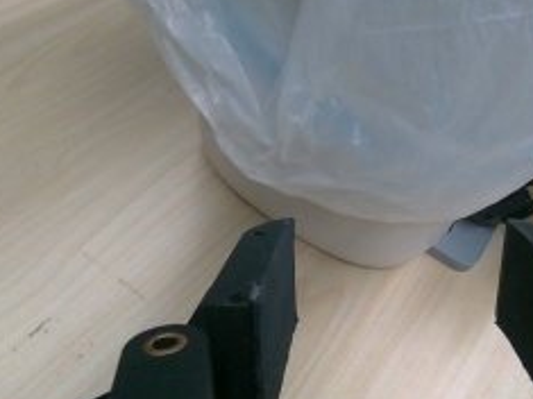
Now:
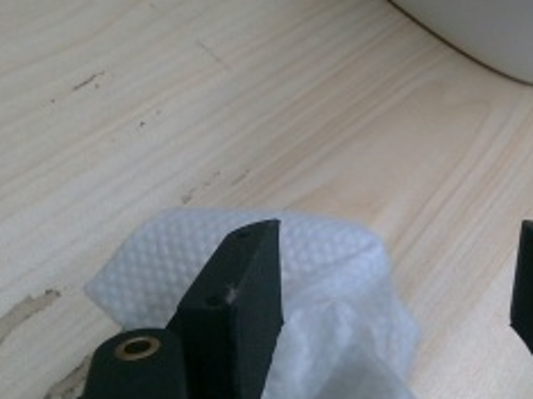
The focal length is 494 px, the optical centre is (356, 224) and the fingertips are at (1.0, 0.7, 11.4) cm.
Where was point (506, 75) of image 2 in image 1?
[354, 264]
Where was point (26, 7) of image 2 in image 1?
out of view
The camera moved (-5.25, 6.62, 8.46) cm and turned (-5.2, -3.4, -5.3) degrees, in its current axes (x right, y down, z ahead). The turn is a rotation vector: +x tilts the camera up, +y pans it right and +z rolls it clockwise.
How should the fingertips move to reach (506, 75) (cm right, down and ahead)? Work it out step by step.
Same point in image 1: (354, 264)
Lens distortion: small
Without the rotation = (354, 264) rotated by (5.2, 3.4, 5.3) degrees = (382, 220)
Parallax in y = 220 − 75 = 145 px
Pixels from centre = 220 − 224 = -4 px
Depth = (focal length × move down − pixels from centre × move ahead) ÷ parallax = (494 × 6.62 − (-4) × 8.46) ÷ 145 = (3270.28 − (-33.84)) ÷ 145 = 3304.12 ÷ 145 = 22.8 cm
Right of the camera = (x − centre x) × depth ÷ focal length = (506 − 356) × 22.8 ÷ 494 = 6.9 cm
Down from the camera = (y − centre y) × depth ÷ focal length = (75 − 224) × 22.8 ÷ 494 = -6.9 cm
Offset = (right, down, depth) − fingertips = (6.9, -6.9, 22.8) − (1.0, 0.7, 11.4) = (5.9, -7.6, 11.4) cm
If I closed now, would that point be between the fingertips? no
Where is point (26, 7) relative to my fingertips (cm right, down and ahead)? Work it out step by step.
Same point in image 1: out of view, so can't triangulate
Depth by eye ≈ 18.1 cm
Right of the camera ≈ -12.2 cm
Down from the camera ≈ -8.1 cm
Offset = (right, down, depth) − fingertips = (-12.2, -8.1, 18.1) − (1.0, 0.7, 11.4) = (-13.2, -8.8, 6.7) cm
If I closed now, would that point be between the fingertips? no
